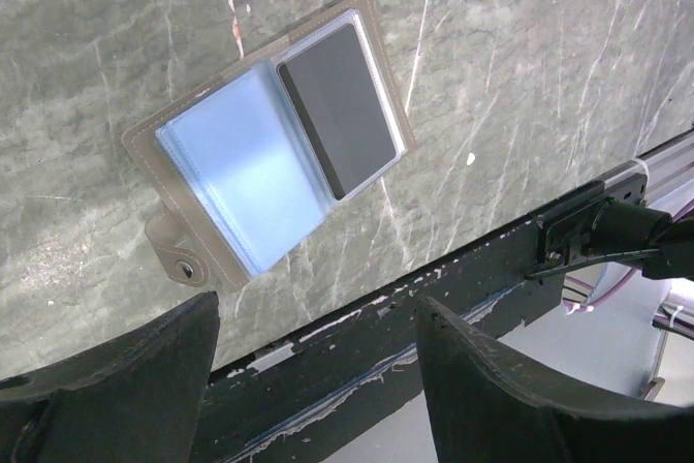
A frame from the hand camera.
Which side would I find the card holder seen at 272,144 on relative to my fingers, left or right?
Left
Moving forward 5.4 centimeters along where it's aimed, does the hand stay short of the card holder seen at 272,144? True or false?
True
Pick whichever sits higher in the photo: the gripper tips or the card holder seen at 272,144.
The card holder seen at 272,144
